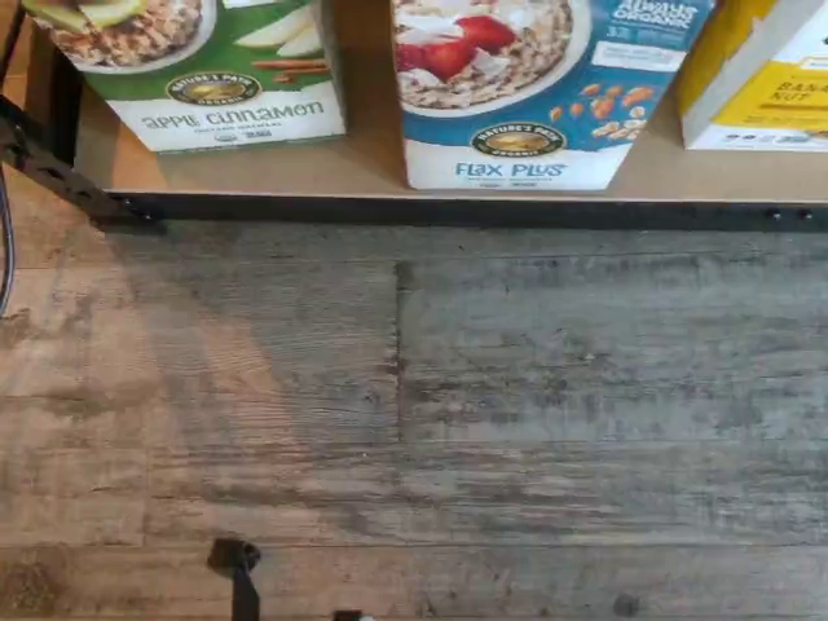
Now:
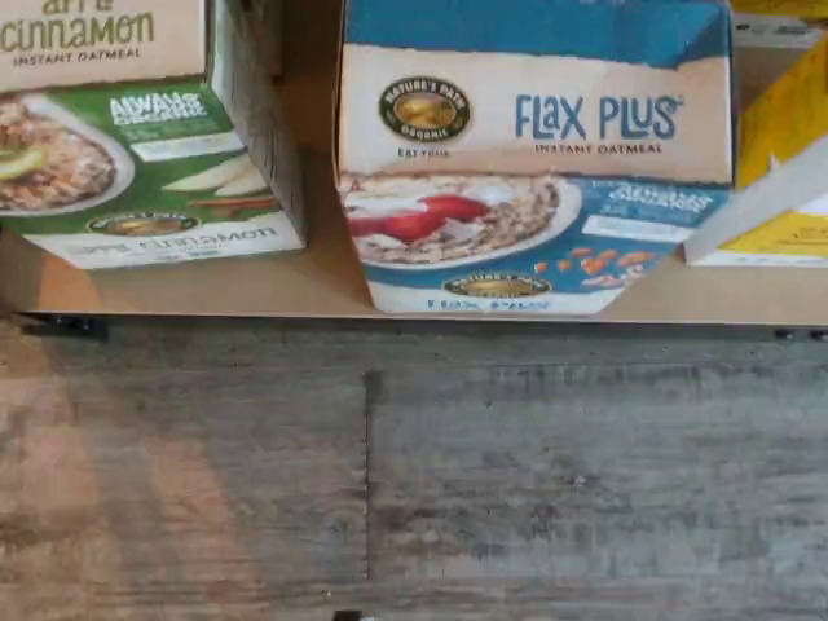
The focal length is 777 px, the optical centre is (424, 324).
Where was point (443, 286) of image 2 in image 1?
[471, 142]
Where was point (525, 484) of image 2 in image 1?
[540, 360]
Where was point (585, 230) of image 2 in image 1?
[594, 61]
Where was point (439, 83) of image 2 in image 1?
out of view
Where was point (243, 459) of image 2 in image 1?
[287, 339]
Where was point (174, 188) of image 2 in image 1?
[244, 43]
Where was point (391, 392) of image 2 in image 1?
[419, 280]
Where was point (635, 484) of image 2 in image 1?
[640, 360]
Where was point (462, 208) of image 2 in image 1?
[492, 34]
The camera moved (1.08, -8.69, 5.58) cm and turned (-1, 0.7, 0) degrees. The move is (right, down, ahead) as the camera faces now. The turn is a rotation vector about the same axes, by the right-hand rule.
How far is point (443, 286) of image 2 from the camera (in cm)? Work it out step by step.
Same point in image 1: (471, 142)
Lens distortion: small
With the camera's turn undone = (471, 142) rotated by (1, -0.7, 0) degrees = (462, 128)
Disparity in y = 128 - 286 = -158 px
Pixels from centre = 128 - 324 = -196 px
Depth = (focal length * move down - pixels from centre * move ahead) / disparity = (777 * (-8.69) - (-196) * 5.58) / (-158) = (-6752.13 - (-1093.68)) / (-158) = -5658.45 / (-158) = 35.8 cm
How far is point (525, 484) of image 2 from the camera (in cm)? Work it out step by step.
Same point in image 1: (540, 360)
Lens distortion: small
With the camera's turn undone = (540, 360) rotated by (1, -0.7, 0) degrees = (530, 346)
Disparity in y = 346 - 484 = -138 px
Pixels from centre = 346 - 324 = 22 px
Depth = (focal length * move down - pixels from centre * move ahead) / disparity = (777 * (-8.69) - 22 * 5.58) / (-138) = (-6752.13 - 122.76) / (-138) = -6874.89 / (-138) = 49.8 cm
